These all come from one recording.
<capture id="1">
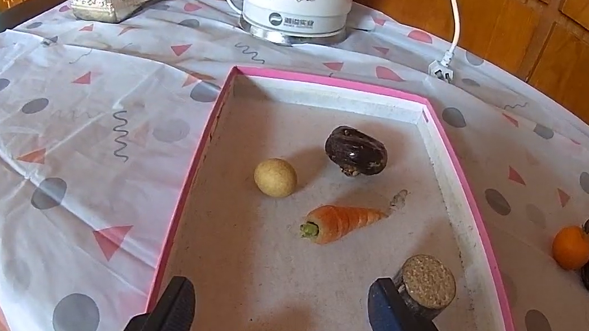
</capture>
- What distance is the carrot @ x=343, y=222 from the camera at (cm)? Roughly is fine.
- 20 cm
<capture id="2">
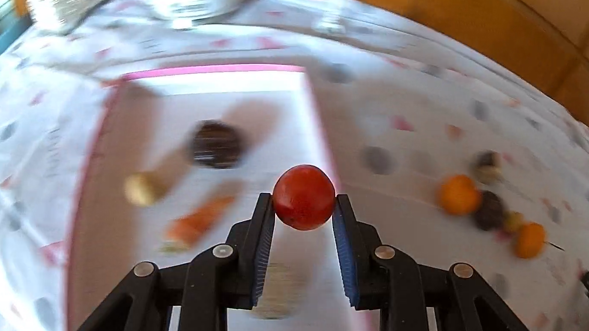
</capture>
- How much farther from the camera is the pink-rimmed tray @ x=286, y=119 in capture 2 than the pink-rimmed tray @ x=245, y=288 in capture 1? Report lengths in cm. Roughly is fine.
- 6 cm
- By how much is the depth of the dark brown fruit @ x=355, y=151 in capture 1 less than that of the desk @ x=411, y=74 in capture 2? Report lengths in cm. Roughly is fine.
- 8 cm
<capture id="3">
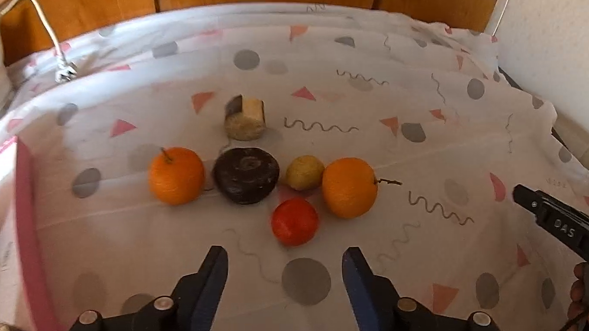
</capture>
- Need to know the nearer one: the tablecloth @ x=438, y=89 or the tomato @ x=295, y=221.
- The tomato
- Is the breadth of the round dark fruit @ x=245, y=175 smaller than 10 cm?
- Yes
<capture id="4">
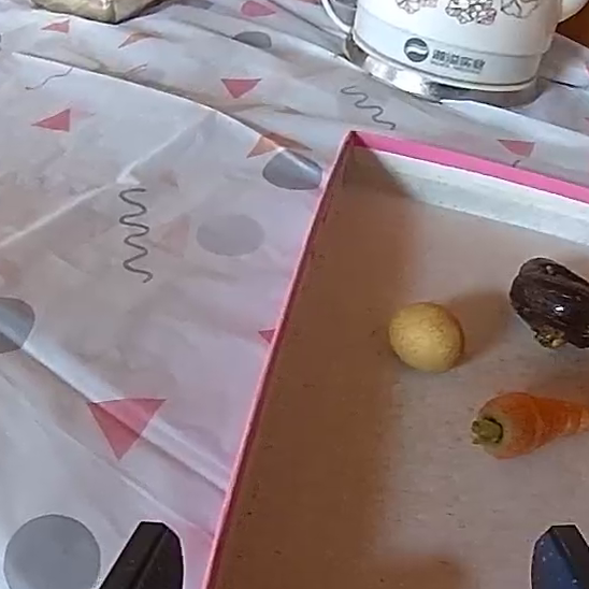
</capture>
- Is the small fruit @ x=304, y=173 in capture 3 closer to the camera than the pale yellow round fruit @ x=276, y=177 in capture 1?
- Yes
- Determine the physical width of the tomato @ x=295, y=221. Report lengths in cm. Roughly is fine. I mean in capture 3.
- 3 cm
